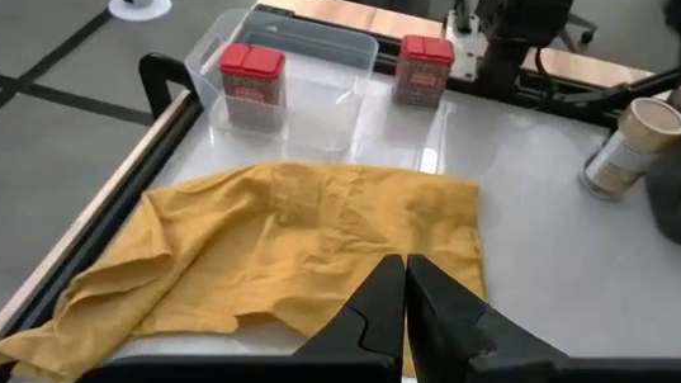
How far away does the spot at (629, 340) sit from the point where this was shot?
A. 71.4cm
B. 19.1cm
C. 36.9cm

C. 36.9cm

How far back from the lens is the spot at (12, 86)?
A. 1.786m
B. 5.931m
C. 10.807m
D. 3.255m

A. 1.786m

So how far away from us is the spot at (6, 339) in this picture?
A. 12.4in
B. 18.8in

A. 12.4in

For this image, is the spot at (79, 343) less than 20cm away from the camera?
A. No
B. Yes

A. No

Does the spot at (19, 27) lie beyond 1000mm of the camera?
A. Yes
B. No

A. Yes

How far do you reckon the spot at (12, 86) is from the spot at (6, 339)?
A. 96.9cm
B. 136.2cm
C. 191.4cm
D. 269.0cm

C. 191.4cm

